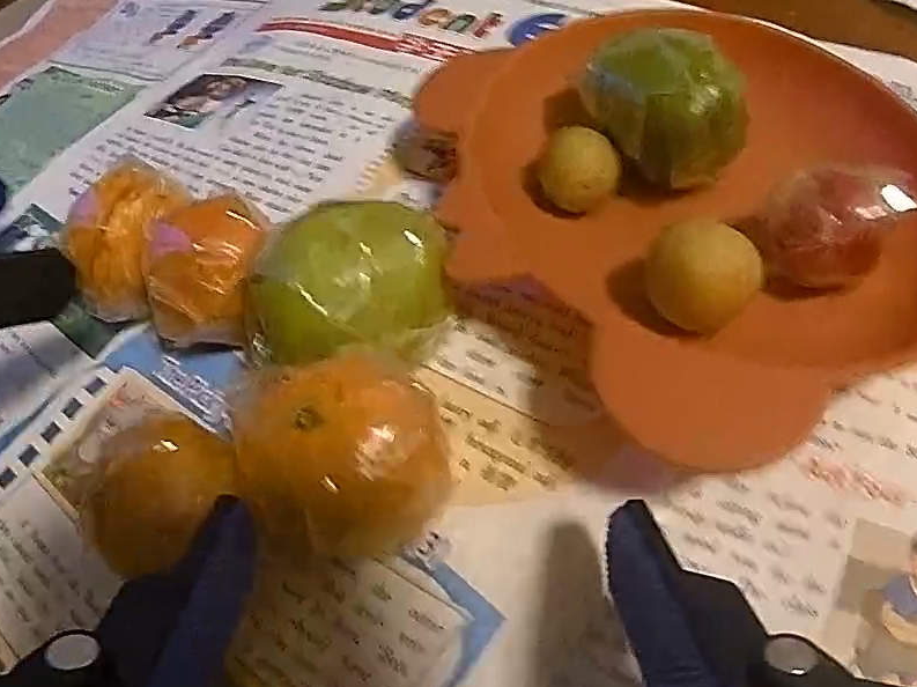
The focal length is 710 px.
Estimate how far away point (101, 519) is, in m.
0.13
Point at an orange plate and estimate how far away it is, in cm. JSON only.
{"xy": [879, 339], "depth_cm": 14.2}
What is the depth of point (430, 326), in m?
0.16
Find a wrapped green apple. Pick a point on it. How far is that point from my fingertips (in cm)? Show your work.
Where the fingertips would meet: pixel (435, 533), depth ≈ 12.9 cm
Wrapped green apple: pixel (347, 281), depth ≈ 14.6 cm
Ahead = object depth − fingertip depth = 14.6 − 12.9 = 1.7 cm
Right of the fingertips ≈ -1.8 cm
Down from the fingertips ≈ -4.8 cm
Distance = √(ahead² + right² + down²) = √(1.7² + (-1.8)² + (-4.8)²) = 5.4 cm
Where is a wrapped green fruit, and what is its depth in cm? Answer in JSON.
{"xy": [665, 104], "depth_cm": 16.7}
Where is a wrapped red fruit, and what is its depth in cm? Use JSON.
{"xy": [833, 229], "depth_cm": 14.1}
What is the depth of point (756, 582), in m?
0.12
